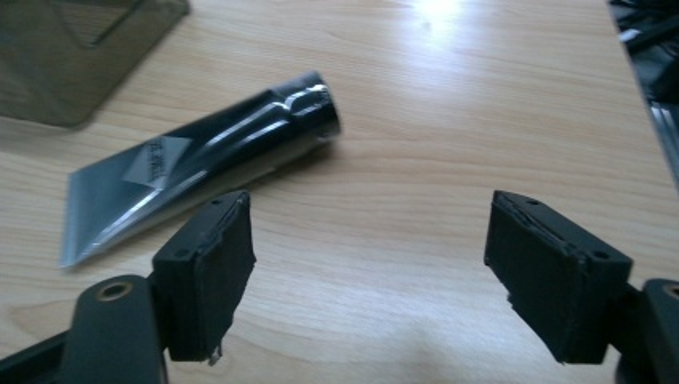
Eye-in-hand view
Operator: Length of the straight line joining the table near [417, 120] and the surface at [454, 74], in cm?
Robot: 5.2
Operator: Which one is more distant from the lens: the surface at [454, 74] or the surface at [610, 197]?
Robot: surface at [454, 74]
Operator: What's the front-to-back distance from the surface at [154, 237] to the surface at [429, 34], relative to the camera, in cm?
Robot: 8.9
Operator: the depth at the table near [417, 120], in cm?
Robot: 20.6
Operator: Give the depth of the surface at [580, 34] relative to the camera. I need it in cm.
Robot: 25.3
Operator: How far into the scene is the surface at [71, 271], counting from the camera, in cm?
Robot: 15.8
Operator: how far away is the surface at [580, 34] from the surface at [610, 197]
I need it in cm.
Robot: 14.8
